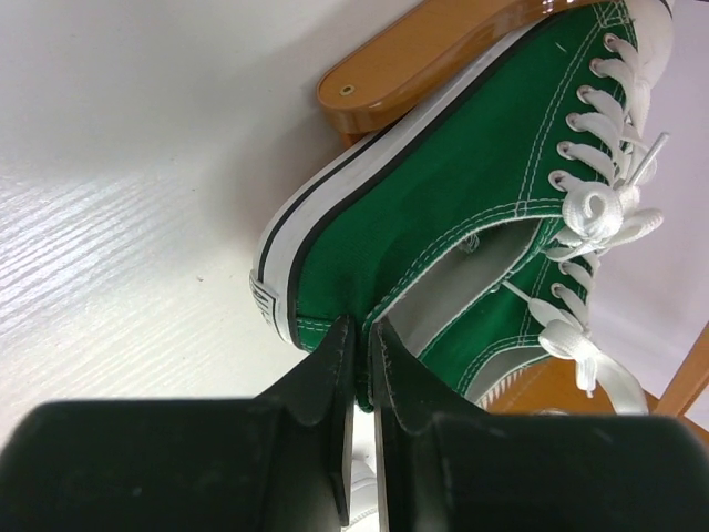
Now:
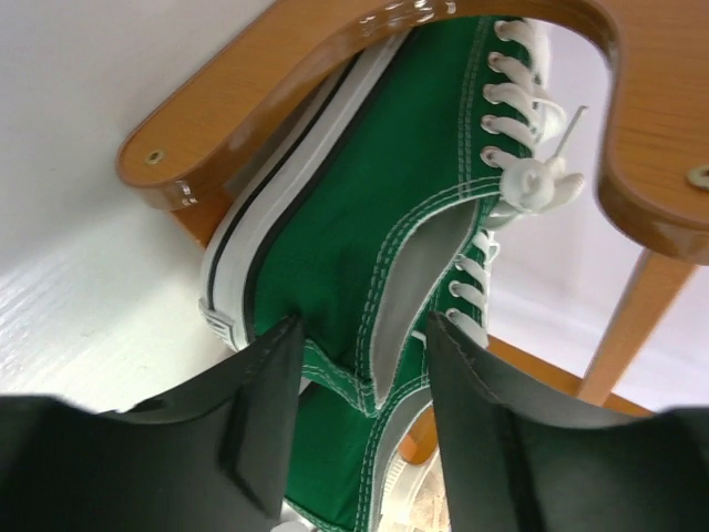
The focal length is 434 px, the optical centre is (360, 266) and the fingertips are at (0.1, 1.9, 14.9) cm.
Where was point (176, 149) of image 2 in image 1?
[365, 85]
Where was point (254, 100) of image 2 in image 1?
[434, 53]
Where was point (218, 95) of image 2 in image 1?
[401, 49]
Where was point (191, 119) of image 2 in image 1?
[377, 64]
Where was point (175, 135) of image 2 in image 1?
[364, 75]
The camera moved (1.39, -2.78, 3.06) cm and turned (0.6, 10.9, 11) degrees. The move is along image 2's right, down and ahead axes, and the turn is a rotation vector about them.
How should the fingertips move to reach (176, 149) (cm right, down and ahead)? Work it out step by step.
Match in image 1: (365, 85)
Lens distortion: small
With the camera's turn undone = (365, 85) rotated by (-0.6, -10.9, -11) degrees = (247, 97)
Shift in x = 247 − 176 = 71 px
Pixels from centre = 247 − 360 = -113 px
Depth = (focal length × move right − pixels from centre × move ahead) ÷ shift = (434 × 1.39 − (-113) × 3.06) ÷ 71 = (603.26 − (-345.78)) ÷ 71 = 949.04 ÷ 71 = 13.4 cm
Right of the camera = (x − centre x) × depth ÷ focal length = (176 − 360) × 13.4 ÷ 434 = -5.7 cm
Down from the camera = (y − centre y) × depth ÷ focal length = (149 − 266) × 13.4 ÷ 434 = -3.6 cm
Offset = (right, down, depth) − fingertips = (-5.7, -3.6, 13.4) − (0.1, 1.9, 14.9) = (-5.8, -5.5, -1.5) cm
Would closing now pinch that exact spot? no
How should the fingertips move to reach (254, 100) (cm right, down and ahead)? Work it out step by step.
Match in image 1: (434, 53)
Lens distortion: small
With the camera's turn undone = (434, 53) rotated by (-0.6, -10.9, -11) degrees = (310, 57)
Shift in x = 310 − 254 = 56 px
Pixels from centre = 310 − 360 = -50 px
Depth = (focal length × move right − pixels from centre × move ahead) ÷ shift = (434 × 1.39 − (-50) × 3.06) ÷ 56 = (603.26 − (-153)) ÷ 56 = 756.26 ÷ 56 = 13.5 cm
Right of the camera = (x − centre x) × depth ÷ focal length = (254 − 360) × 13.5 ÷ 434 = -3.3 cm
Down from the camera = (y − centre y) × depth ÷ focal length = (100 − 266) × 13.5 ÷ 434 = -5.2 cm
Offset = (right, down, depth) − fingertips = (-3.3, -5.2, 13.5) − (0.1, 1.9, 14.9) = (-3.4, -7.1, -1.4) cm
Would closing now pinch that exact spot? no
